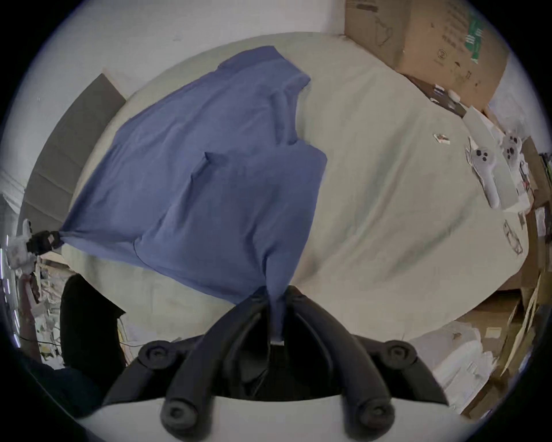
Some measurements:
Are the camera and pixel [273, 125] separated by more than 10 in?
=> no
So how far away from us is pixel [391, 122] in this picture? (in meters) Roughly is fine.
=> The depth is 0.19 m.
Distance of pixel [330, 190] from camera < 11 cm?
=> no
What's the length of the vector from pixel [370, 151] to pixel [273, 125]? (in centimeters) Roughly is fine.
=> approx 13 cm
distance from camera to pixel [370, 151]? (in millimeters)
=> I'd say 178 mm.
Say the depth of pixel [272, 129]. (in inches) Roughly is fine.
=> 8 in or so.
